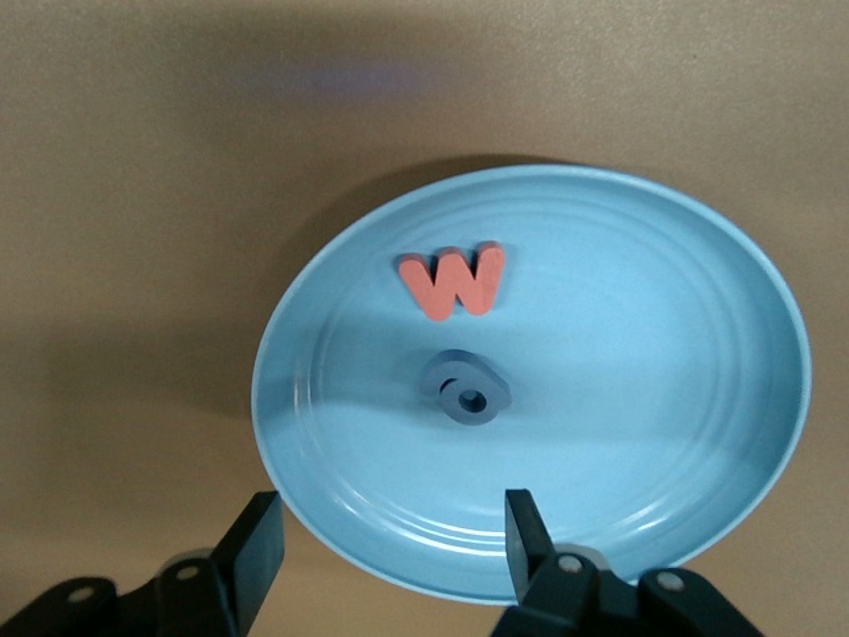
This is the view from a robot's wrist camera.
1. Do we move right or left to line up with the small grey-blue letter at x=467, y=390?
right
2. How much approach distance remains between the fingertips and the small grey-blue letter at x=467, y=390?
approximately 4.0 centimeters
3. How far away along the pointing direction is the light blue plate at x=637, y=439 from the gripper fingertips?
approximately 4.8 centimeters
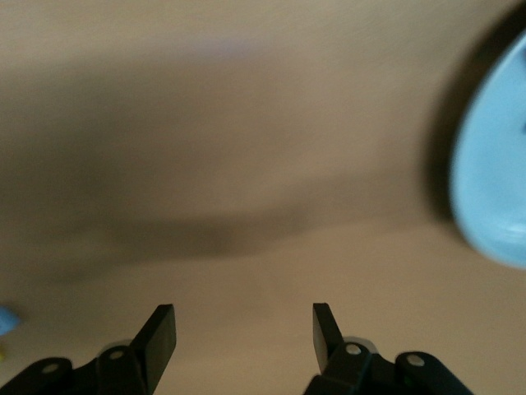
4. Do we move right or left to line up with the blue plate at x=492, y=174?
right
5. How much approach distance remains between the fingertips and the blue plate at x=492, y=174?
approximately 6.0 centimeters
